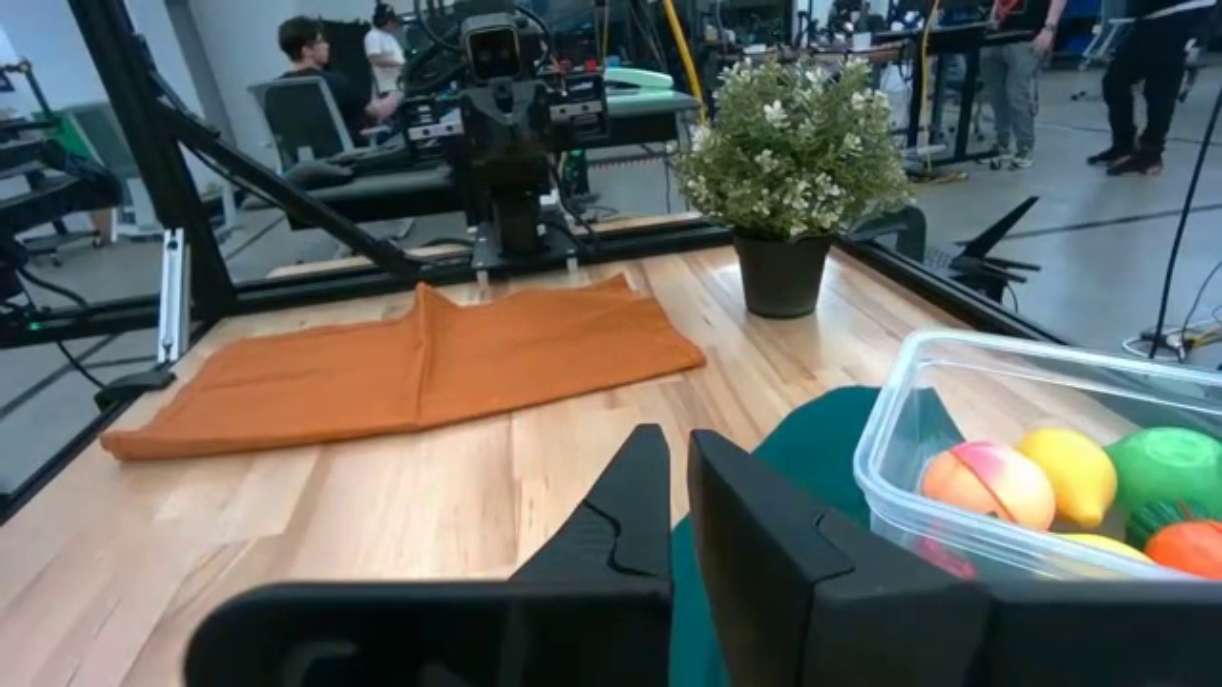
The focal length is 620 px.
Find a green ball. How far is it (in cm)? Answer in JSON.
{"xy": [1169, 457], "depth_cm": 28.6}
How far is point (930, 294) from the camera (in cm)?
57.1
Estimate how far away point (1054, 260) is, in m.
2.447
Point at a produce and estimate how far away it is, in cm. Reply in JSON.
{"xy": [1072, 458], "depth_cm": 29.3}
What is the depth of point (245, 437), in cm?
44.6
